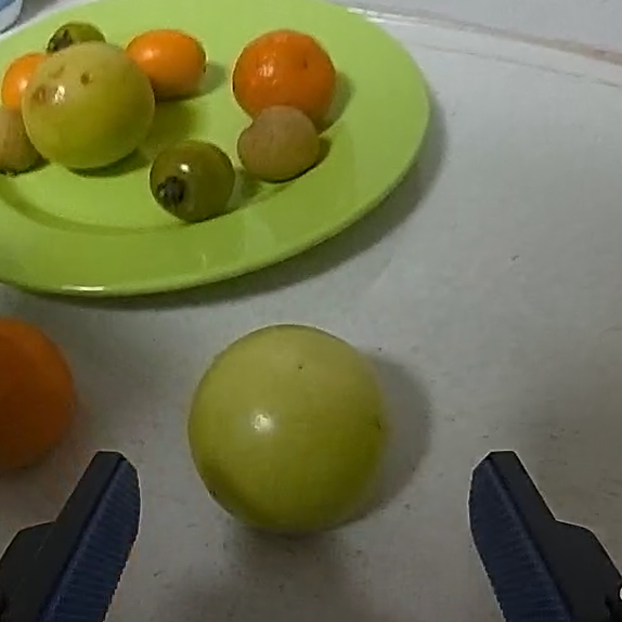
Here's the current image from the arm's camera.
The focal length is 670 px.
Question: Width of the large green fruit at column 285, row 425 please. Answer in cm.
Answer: I'd put it at 4.4 cm.

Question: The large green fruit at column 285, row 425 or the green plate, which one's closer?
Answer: The large green fruit is closer to the camera.

